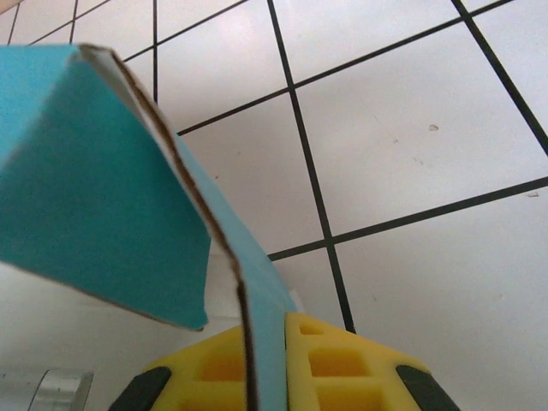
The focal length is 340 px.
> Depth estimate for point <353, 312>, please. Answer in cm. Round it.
Somewhere near 15 centimetres.
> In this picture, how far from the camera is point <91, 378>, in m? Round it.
Looks like 0.18 metres.
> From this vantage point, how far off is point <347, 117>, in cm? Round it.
It's roughly 18 centimetres from the lens.
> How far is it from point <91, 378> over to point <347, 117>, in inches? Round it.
Somewhere around 8 inches.
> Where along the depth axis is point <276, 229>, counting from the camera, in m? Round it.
Approximately 0.17 metres.
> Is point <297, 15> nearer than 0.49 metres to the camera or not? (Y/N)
Y
